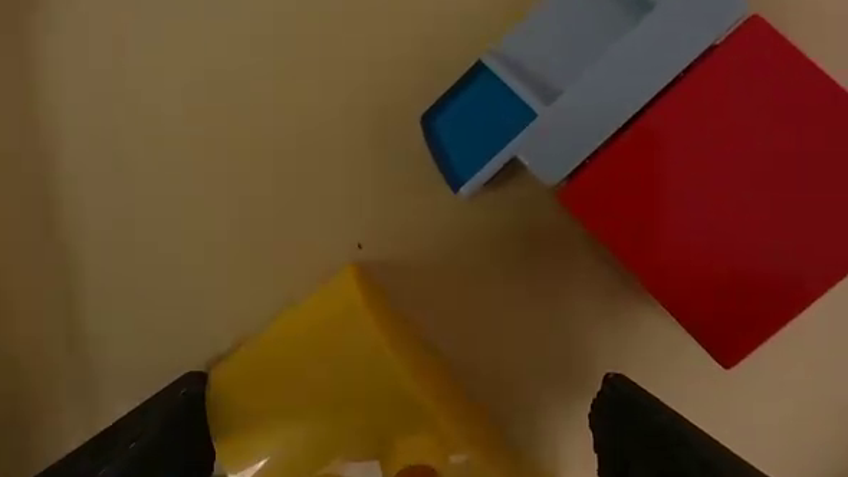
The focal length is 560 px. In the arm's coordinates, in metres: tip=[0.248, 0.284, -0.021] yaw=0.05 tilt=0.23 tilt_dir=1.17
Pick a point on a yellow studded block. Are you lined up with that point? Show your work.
Yellow studded block: at (344, 404)
Where the gripper would land: (403, 404)
Gap right in the image ~ -0.010 m
Gap up in the image ~ 0.008 m
Image right, in the arm's axes = (cos(yaw), sin(yaw)) = (cos(0.05), sin(0.05)) = (0.999, 0.050)
Image up, in the arm's axes = (-sin(yaw), cos(yaw)) = (-0.050, 0.999)
Move = gap right * image right + gap up * image up = -0.010 * (0.999, 0.050) + 0.008 * (-0.050, 0.999) = (-0.010, 0.007) m
New position = tip + move = (0.248, 0.284) + (-0.010, 0.007) = (0.238, 0.291) m
Distance to move = sqrt((-0.010)**2 + 0.007**2) = 0.012 m
Lined up (within 0.02 m)? 0.012 < 0.02, so yes
